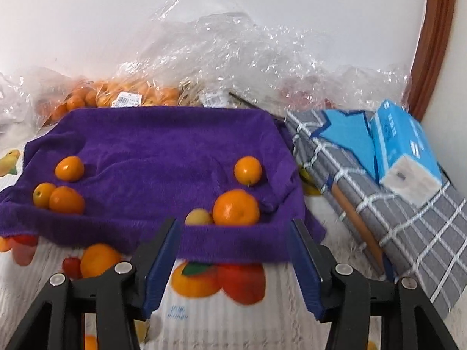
[request] What width must the gripper clear to close on the large orange at [248, 170], in inches?
[reply] 1.2 inches
[request] Which is farther away in this picture, the large orange at [248, 170] or the yellowish fruit at [198, 216]?
[reply] the large orange
[request] Tell me how far it is between the blue tissue pack at [406, 163] and the purple towel at [156, 163]. (Unit: inches)
[reply] 12.1 inches
[request] Tell me how far it is between the large orange at [248, 170] and the yellowish fruit at [198, 216]. (Unit: inches)
[reply] 3.3 inches
[request] How much distance separates the camera from the purple towel at [156, 163], in inches?
[reply] 11.0 inches
